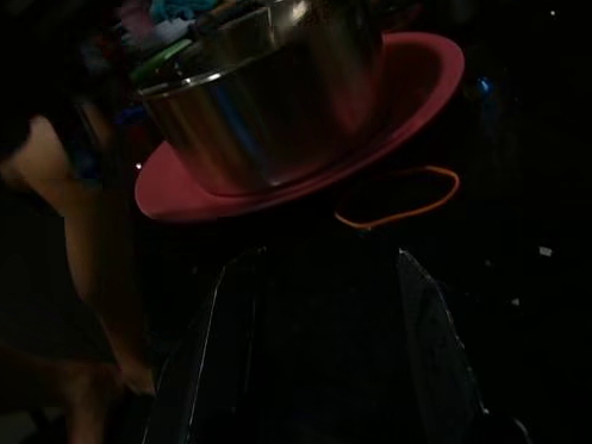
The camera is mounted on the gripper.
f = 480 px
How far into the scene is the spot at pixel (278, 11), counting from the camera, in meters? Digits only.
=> 0.309
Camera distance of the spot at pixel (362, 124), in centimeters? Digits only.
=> 25.2
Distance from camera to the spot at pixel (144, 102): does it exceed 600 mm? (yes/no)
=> no
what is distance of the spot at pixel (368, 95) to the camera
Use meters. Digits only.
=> 0.250
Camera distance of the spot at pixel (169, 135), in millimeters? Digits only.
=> 256
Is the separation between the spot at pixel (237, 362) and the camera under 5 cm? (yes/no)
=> no
